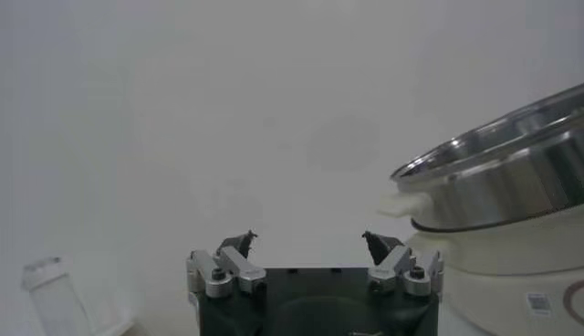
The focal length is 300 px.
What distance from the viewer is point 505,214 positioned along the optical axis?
282mm

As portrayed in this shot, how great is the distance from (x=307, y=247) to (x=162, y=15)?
0.595 meters

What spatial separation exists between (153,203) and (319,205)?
0.364 meters

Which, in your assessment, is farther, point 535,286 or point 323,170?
point 323,170

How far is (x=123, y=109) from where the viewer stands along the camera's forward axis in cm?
63.2

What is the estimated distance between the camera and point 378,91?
0.674m

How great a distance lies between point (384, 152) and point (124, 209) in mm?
589

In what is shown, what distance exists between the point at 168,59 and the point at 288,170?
350 millimetres

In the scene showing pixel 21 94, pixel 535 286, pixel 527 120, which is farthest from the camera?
pixel 21 94

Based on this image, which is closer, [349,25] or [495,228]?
[495,228]

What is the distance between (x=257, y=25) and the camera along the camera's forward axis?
0.657 meters

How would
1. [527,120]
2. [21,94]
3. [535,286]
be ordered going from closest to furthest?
[535,286]
[527,120]
[21,94]

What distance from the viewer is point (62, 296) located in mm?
596

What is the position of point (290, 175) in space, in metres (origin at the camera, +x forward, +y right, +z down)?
(0.675, -0.006, 0.014)

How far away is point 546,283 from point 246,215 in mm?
517

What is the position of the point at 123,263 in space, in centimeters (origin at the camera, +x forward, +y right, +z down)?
(64.6, -36.8, 20.4)

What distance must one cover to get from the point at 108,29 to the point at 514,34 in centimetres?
87.4

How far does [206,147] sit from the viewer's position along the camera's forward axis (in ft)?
2.147

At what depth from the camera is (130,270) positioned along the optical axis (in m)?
0.648

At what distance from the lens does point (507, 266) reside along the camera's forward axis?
296mm

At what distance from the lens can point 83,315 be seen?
0.612m

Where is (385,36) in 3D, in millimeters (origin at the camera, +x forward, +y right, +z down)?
(656, 202, -292)

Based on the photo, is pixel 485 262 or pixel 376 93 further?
pixel 376 93
